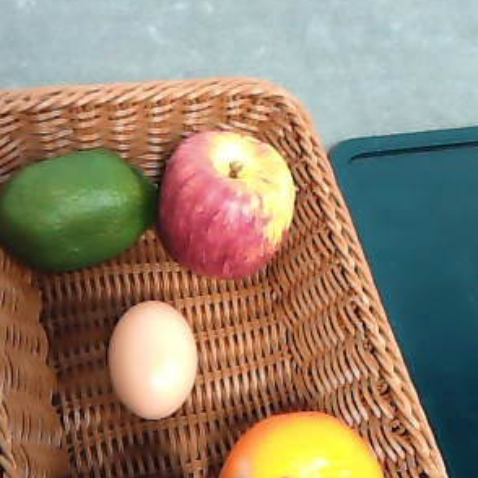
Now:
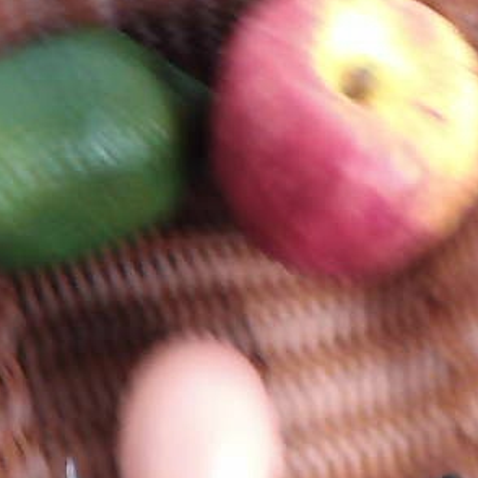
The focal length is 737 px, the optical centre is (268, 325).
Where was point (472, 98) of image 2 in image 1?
[285, 178]
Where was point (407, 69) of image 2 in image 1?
[254, 165]
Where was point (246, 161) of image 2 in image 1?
[180, 205]
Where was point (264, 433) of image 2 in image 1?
[191, 345]
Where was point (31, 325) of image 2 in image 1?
[51, 311]
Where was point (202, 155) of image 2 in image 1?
[153, 213]
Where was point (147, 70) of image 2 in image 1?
[128, 168]
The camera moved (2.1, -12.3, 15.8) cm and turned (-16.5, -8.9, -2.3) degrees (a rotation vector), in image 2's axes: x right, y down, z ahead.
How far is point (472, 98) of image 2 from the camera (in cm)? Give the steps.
In image 1: (285, 178)
Lens distortion: small
Corrected for the turn = (285, 178) rotated by (16.5, 8.9, 2.3) degrees = (421, -65)
Shift in y = -65 - 98 = -163 px
Pixels from centre = -65 - 325 = -390 px
Depth = (focal length * move down - pixels from centre * move ahead) / shift = (737 * (-12.3) - (-390) * 15.8) / (-163) = (-9065.1 - (-6162)) / (-163) = -2903.1 / (-163) = 17.8 cm
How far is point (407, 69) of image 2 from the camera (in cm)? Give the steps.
In image 1: (254, 165)
Lens distortion: small
Corrected for the turn = (254, 165) rotated by (16.5, 8.9, 2.3) degrees = (387, -81)
Shift in y = -81 - 69 = -150 px
Pixels from centre = -81 - 325 = -406 px
Depth = (focal length * move down - pixels from centre * move ahead) / shift = (737 * (-12.3) - (-406) * 15.8) / (-150) = (-9065.1 - (-6414.8)) / (-150) = -2650.3 / (-150) = 17.7 cm
